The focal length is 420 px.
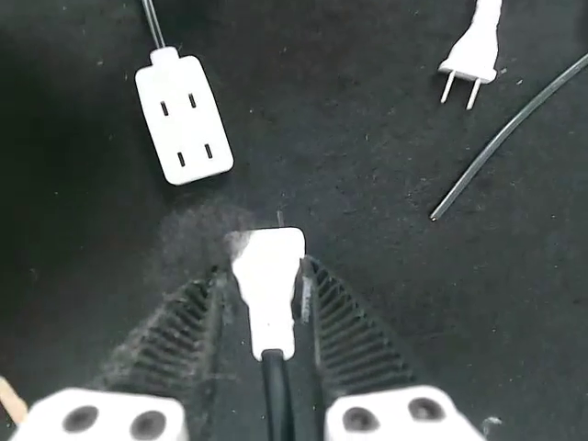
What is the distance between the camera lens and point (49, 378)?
194 millimetres

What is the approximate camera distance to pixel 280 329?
114 mm

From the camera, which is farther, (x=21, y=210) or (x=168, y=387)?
(x=21, y=210)

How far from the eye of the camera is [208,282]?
0.381ft

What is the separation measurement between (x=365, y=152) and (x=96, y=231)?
0.130m

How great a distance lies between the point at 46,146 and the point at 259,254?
0.394 ft

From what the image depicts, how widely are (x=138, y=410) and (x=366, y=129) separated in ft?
0.533

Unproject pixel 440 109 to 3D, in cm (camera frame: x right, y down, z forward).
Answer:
(7.5, -5.2, 20.6)

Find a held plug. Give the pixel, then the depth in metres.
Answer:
[268,263], 0.120 metres

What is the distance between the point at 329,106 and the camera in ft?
0.648

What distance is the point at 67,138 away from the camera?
0.182 meters

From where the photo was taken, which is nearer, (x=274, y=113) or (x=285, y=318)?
(x=285, y=318)

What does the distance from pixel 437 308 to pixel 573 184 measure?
99 mm

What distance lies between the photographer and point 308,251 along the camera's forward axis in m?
0.205

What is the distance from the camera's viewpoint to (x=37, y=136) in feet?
0.590

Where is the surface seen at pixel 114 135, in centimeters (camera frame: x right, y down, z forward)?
(-7.7, -3.5, 18.4)

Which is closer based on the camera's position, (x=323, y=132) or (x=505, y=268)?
(x=323, y=132)

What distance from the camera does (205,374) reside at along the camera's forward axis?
0.293ft
